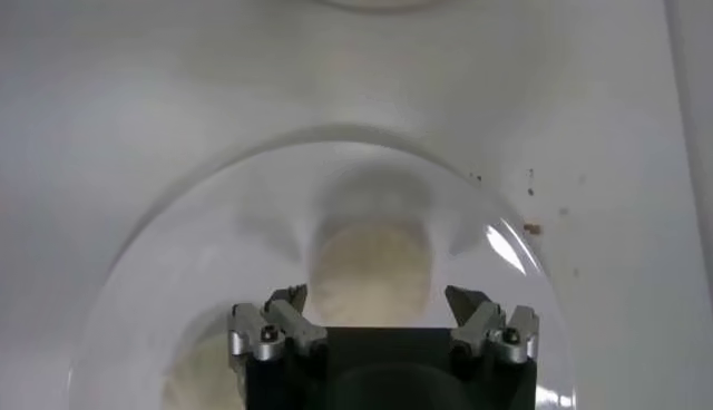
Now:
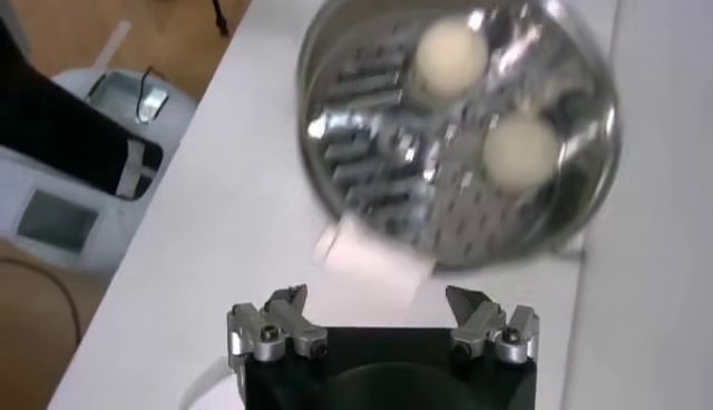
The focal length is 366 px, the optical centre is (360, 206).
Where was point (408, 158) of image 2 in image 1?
out of view
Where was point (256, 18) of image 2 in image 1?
out of view
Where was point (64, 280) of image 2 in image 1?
out of view
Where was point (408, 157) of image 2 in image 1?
out of view
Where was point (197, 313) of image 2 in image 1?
[80, 158]
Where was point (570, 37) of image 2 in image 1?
out of view
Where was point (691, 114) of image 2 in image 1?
out of view
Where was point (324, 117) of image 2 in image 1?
out of view
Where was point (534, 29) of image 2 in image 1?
out of view
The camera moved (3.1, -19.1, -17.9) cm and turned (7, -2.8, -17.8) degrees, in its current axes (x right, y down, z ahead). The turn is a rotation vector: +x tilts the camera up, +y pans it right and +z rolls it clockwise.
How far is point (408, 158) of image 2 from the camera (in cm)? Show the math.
Match in image 1: out of view, so can't triangulate
Estimated depth ≈ 37.6 cm
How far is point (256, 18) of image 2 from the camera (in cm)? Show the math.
Match in image 1: out of view, so can't triangulate
Estimated depth ≈ 55.8 cm
